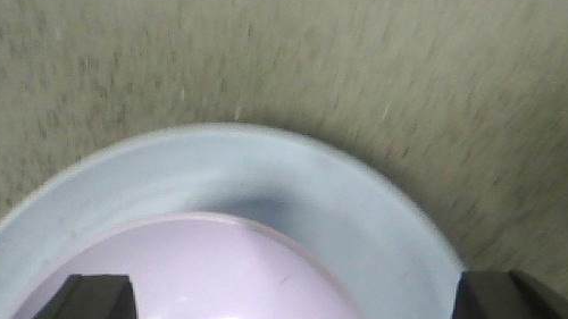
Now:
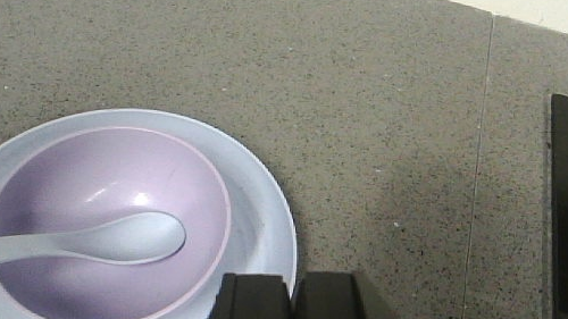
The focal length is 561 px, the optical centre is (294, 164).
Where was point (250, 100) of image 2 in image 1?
[421, 72]
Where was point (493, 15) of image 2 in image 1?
out of view
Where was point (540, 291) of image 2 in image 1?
out of view
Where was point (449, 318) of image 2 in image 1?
out of view
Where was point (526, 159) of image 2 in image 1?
out of view
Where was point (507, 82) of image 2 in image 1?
out of view
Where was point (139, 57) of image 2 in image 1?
out of view
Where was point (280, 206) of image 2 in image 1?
out of view
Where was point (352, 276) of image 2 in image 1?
on the gripper
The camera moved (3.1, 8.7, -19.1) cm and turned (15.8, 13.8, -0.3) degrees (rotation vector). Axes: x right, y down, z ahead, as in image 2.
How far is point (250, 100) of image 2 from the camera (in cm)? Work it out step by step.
Match in image 1: (421, 72)
Lens distortion: small
Corrected for the turn = (421, 72) rotated by (-15.8, -13.8, 0.3) degrees = (283, 229)
Disparity in y = 229 − 100 = 129 px
Pixels from centre = 229 − 164 = 65 px
Depth = (focal length × move down − pixels from centre × move ahead) ÷ disparity = (561 × 8.7 − 65 × (-19.1)) ÷ 129 = (4880.7 − (-1241.5)) ÷ 129 = 6122.2 ÷ 129 = 47.5 cm
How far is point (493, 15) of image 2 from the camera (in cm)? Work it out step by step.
Match in image 1: out of view, so can't triangulate
Depth by eye ≈ 59.1 cm
